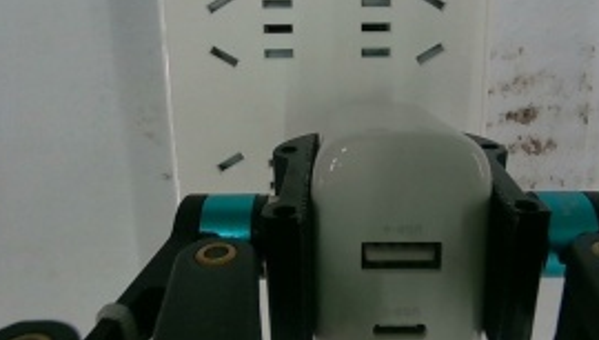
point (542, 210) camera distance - 2.9 inches.
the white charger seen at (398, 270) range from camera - 3.2 inches.
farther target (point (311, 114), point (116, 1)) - Point (116, 1).
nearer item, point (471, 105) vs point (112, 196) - Point (471, 105).
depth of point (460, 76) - 4.9 inches.
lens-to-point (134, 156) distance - 6.5 inches.
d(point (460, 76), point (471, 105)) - 0.3 inches.
